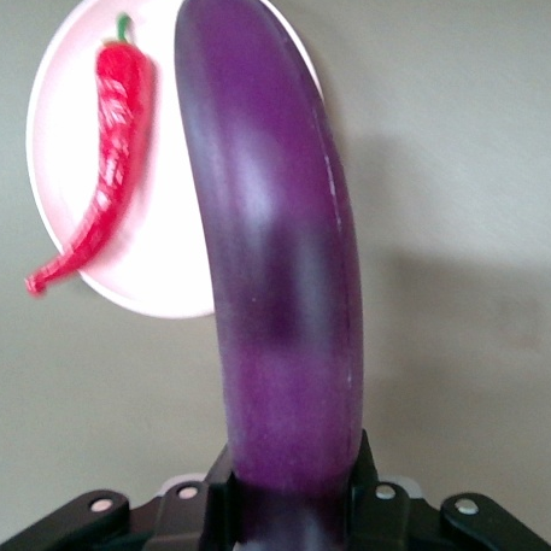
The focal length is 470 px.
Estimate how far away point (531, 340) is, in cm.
25.0
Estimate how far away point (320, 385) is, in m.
0.095
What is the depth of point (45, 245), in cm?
33.3
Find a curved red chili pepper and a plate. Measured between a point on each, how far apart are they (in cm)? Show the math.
Curved red chili pepper: pixel (124, 68), depth ≈ 27.1 cm
Plate: pixel (151, 269), depth ≈ 29.9 cm
Gap across the image ≈ 11.7 cm
Depth gap = 29.9 − 27.1 = 2.8 cm
Total distance = √(gap across the image² + depth gap²) = √(11.7² + 2.8²) = 12.0 cm
